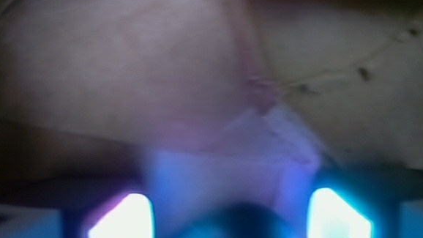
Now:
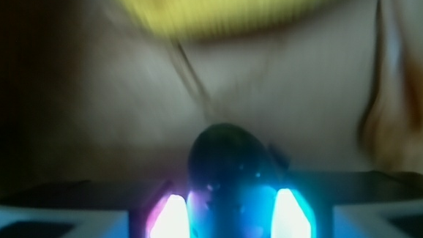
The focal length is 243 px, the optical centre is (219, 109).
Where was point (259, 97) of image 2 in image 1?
[361, 96]
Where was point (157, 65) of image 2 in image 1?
[192, 0]
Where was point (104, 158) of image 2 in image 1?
[66, 154]
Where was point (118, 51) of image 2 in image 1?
out of view
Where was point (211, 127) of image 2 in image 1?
moved
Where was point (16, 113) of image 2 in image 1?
out of view
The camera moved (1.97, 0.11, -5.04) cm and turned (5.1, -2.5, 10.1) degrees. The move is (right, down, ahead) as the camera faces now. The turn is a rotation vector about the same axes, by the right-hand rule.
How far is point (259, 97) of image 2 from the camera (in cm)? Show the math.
Match in image 1: (361, 96)
Lens distortion: small
Without the rotation = (361, 96) rotated by (-5.1, 2.5, -10.1) degrees = (372, 91)
Disparity in x = 372 − 259 = 113 px
Pixels from centre = 372 − 219 = 153 px
Depth = (focal length × move right − pixels from centre × move ahead) ÷ disparity = (243 × 1.97 − 153 × (-5.04)) ÷ 113 = (478.71 − (-771.12)) ÷ 113 = 1249.83 ÷ 113 = 11.1 cm
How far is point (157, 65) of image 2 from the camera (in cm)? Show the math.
Match in image 1: (192, 0)
Lens distortion: small
Without the rotation = (192, 0) rotated by (-5.1, 2.5, -10.1) degrees = (187, 31)
Disparity in y = 31 − 65 = -34 px
Pixels from centre = 31 − 109 = -78 px
Depth = (focal length × move down − pixels from centre × move ahead) ÷ disparity = (243 × 0.11 − (-78) × (-5.04)) ÷ (-34) = (26.73 − 393.12) ÷ (-34) = -366.39 ÷ (-34) = 10.8 cm
